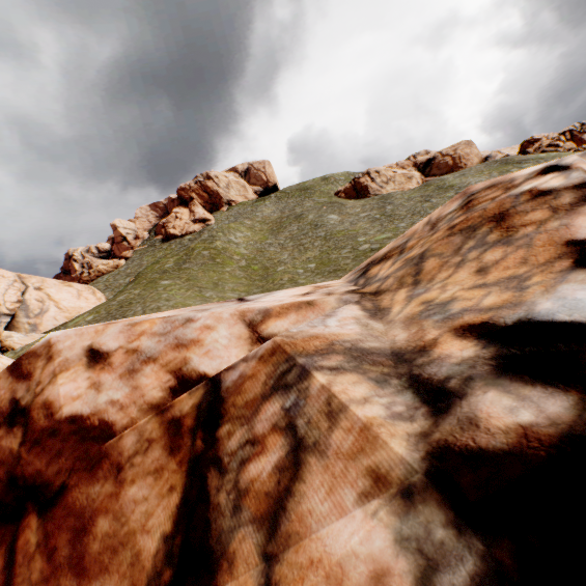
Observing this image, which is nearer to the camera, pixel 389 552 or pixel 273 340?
pixel 389 552

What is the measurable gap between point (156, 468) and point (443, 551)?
257cm

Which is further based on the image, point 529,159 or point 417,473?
point 529,159

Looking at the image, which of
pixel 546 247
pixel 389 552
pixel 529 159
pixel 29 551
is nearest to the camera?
pixel 389 552

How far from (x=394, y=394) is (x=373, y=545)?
1033mm

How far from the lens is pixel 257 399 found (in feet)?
9.80

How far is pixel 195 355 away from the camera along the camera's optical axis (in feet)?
13.8

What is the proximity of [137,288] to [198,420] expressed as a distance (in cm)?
3151

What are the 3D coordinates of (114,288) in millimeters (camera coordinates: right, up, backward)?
(-30461, 638, -55929)

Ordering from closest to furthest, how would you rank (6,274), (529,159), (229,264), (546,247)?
(546,247), (6,274), (229,264), (529,159)

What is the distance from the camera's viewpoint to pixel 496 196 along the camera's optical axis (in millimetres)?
4544

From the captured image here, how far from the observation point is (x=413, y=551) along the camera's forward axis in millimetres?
1812

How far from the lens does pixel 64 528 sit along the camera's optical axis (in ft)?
10.7

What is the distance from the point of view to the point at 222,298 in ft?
91.7

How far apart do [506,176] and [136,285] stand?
1313 inches

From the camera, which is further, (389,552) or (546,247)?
(546,247)

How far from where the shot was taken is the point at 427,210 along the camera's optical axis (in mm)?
38719

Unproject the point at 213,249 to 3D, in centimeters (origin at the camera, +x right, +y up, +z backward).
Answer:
(-1008, 541, -4163)

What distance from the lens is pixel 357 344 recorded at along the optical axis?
3250 millimetres

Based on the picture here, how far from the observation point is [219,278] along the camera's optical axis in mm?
33125

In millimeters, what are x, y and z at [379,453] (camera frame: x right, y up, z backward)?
(568, -1069, -2182)

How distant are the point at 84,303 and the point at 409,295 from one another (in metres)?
38.5

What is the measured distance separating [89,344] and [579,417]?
5.05 meters
